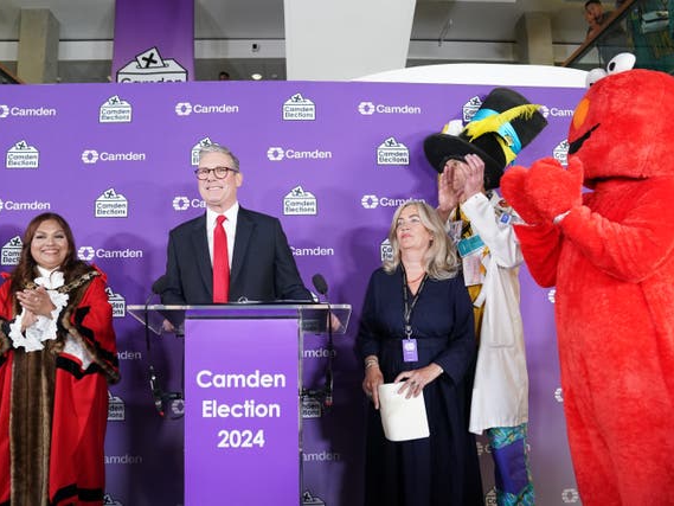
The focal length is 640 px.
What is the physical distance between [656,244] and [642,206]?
14cm

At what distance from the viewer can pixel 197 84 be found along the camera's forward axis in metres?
4.05

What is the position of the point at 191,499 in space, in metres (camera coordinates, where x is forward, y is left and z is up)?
(2.04, 0.46, -0.78)

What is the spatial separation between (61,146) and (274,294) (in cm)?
178

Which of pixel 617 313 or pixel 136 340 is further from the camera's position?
pixel 136 340

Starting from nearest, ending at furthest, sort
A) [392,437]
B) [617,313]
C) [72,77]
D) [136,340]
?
[617,313] < [392,437] < [136,340] < [72,77]

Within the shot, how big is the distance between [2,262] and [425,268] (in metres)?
2.54

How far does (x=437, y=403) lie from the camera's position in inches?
113

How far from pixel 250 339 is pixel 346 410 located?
5.79ft

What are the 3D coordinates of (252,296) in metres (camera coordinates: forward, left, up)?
(3.16, 0.41, -0.22)

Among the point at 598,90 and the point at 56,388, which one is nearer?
the point at 598,90

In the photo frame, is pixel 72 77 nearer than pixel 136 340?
No

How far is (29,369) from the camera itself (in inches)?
120

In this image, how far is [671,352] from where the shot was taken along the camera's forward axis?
6.49 feet

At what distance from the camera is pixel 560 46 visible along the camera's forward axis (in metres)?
9.62

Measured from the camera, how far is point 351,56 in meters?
5.65

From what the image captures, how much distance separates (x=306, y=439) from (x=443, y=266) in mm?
1388

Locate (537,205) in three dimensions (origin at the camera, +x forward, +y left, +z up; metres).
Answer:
(2.11, -0.65, 0.15)

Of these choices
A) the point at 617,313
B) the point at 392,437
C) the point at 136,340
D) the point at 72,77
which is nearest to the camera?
the point at 617,313

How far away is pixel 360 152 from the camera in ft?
13.2

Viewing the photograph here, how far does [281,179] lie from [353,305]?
2.92 feet

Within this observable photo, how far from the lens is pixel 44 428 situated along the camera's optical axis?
2998 mm

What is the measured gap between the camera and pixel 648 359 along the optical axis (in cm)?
198
